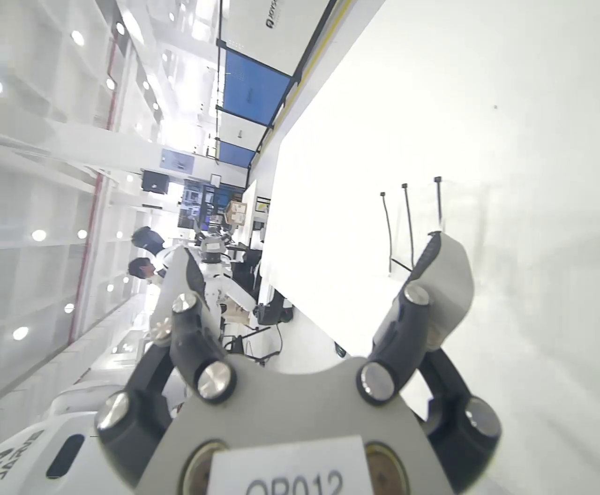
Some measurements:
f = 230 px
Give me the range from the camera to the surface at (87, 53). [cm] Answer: 362.9 cm.
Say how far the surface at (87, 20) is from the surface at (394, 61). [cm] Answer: 617.0 cm.
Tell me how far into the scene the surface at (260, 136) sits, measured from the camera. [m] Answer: 4.081 m.
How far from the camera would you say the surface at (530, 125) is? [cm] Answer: 16.3 cm.
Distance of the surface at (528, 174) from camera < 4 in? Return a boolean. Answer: False
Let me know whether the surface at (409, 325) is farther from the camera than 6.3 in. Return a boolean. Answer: False
